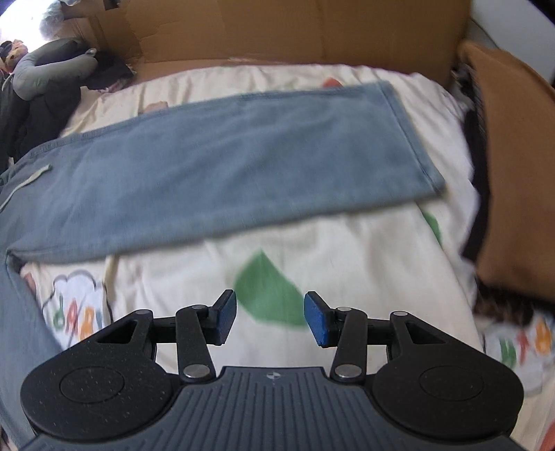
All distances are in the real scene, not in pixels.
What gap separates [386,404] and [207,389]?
0.132ft

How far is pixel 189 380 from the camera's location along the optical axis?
2.03 inches

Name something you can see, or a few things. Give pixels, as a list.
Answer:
- patterned sheet (347, 271)

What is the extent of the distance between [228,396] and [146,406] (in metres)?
0.019

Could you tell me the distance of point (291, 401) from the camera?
4.6cm

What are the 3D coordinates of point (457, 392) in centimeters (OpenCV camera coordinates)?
(4.4, 3.7, 3.9)

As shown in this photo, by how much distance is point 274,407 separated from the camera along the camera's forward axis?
1.76 inches

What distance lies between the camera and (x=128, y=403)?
0.038 metres

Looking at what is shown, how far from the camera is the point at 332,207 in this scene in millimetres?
229

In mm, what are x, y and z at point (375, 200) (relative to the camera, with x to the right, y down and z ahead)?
(98, -32, 229)

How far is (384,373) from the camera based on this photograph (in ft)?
0.171

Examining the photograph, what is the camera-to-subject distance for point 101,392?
1.54 inches

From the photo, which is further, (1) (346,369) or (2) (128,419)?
(1) (346,369)

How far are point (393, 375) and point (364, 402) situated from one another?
0.012m

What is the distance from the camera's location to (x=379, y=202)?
0.749 ft
